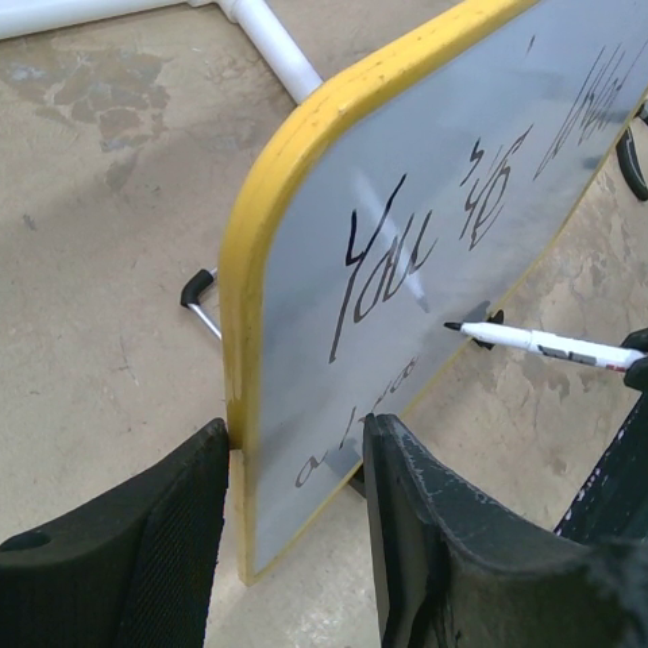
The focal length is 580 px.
Operator: how much to nudge the hand left or right for the marker at column 604, row 357
Report lengths in mm. Tell me briefly.
Robot: Something like 119 millimetres to the right.
Operator: how much to nudge the hand left or right for the board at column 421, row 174
Report lengths in mm. Tell me briefly.
Robot: Something like 26 millimetres to the right.
Operator: The marker at column 604, row 357: how far in front of the fingers, along the direction the hand points in mm? Tell me briefly.
Robot: 70 millimetres more.
Operator: What's the approach-axis offset to the board from the fingertips in mm? Tell me briefly.
Robot: Looks like 27 millimetres.
